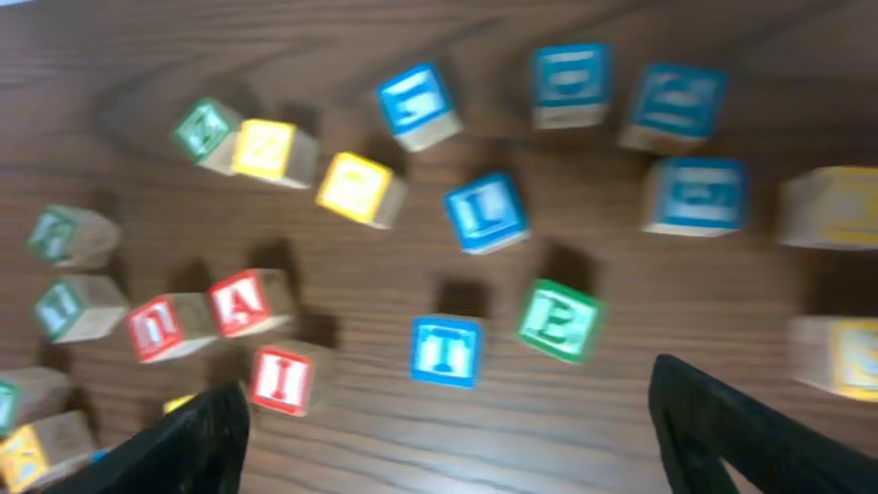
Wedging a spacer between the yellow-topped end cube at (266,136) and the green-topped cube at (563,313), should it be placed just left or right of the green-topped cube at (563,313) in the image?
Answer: Left.
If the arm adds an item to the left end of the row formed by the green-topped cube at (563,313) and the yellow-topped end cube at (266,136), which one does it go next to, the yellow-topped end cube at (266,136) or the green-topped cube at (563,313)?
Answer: The yellow-topped end cube.
